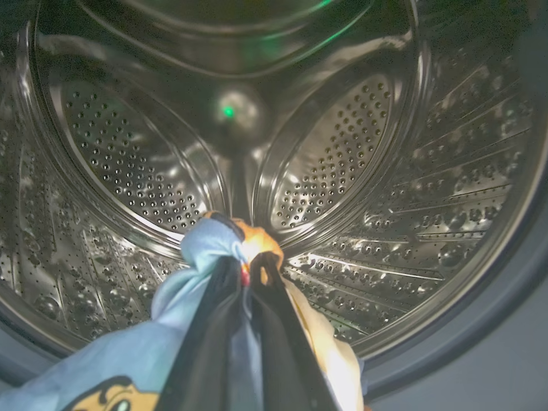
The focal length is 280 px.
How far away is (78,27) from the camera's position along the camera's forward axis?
238mm

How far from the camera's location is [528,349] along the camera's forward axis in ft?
0.50

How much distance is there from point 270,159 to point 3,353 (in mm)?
321

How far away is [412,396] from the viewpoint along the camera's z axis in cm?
19.2

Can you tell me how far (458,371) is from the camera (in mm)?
179

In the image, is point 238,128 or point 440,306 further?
point 238,128

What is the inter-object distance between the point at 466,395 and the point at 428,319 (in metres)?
0.05

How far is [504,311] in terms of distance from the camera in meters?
0.17

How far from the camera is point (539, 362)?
0.15 meters

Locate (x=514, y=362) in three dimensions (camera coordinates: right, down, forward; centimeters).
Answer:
(12.8, 8.3, 15.7)

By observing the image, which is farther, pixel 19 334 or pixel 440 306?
pixel 440 306

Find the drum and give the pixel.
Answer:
(345, 142)

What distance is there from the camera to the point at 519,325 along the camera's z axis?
0.16 metres

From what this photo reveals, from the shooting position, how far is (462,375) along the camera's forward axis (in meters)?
0.18

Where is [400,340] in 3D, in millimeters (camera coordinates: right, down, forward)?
(93, 100, 219)

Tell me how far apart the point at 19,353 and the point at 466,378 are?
26.1 cm

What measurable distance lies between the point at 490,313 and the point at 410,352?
0.06 meters
